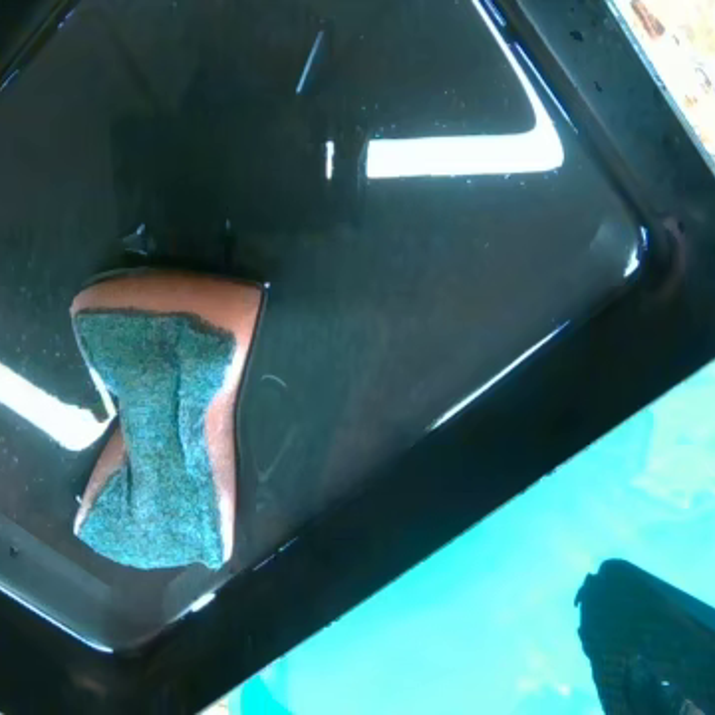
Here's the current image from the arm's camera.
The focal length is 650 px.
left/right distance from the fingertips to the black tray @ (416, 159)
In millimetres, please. Right: 41 millimetres.
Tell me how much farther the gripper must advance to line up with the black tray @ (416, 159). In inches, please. 4.7 inches.
